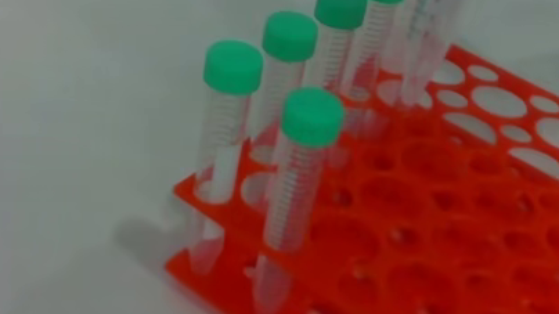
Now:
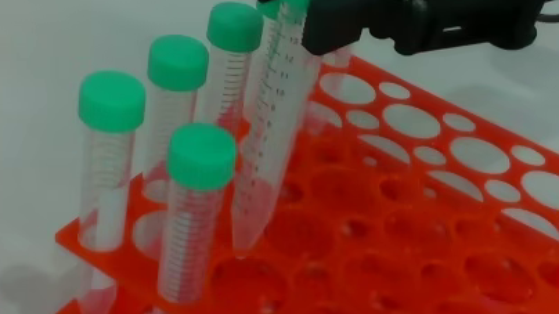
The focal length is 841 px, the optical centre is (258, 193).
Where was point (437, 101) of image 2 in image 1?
[524, 84]
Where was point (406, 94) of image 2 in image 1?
[494, 77]
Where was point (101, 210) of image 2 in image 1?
[216, 166]
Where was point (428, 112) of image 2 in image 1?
[515, 94]
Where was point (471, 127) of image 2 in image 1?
[556, 109]
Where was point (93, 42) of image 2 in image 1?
[197, 22]
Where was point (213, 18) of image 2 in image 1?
out of view
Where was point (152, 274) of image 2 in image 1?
[259, 225]
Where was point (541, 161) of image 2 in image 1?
out of view
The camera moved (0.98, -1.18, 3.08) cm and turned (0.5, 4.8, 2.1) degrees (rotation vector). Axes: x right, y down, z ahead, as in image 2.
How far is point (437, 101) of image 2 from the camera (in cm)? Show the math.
Same point in image 1: (524, 84)
Lens distortion: small
Without the rotation = (524, 84) rotated by (-0.5, -4.8, -2.1) degrees = (444, 86)
Disparity in y = 86 - 101 = -15 px
Pixels from centre = 86 - 193 = -107 px
Depth = (focal length * move down - pixels from centre * move ahead) / disparity = (841 * (-1.18) - (-107) * 3.08) / (-15) = (-992.38 - (-329.56)) / (-15) = -662.82 / (-15) = 44.2 cm
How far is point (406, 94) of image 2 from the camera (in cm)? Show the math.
Same point in image 1: (494, 77)
Lens distortion: small
Without the rotation = (494, 77) rotated by (-0.5, -4.8, -2.1) degrees = (415, 80)
Disparity in y = 80 - 94 = -14 px
Pixels from centre = 80 - 193 = -113 px
Depth = (focal length * move down - pixels from centre * move ahead) / disparity = (841 * (-1.18) - (-113) * 3.08) / (-14) = (-992.38 - (-348.04)) / (-14) = -644.34 / (-14) = 46.0 cm
